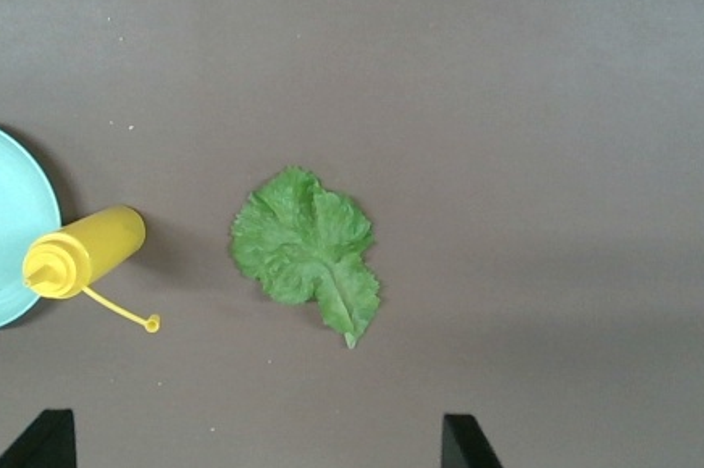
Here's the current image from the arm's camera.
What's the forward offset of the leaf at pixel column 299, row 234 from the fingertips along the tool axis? 389 millimetres.
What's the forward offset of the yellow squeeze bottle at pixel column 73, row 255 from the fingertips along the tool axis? 256 millimetres.
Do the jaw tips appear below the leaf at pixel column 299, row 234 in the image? Yes.
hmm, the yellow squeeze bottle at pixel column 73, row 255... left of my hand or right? Left.
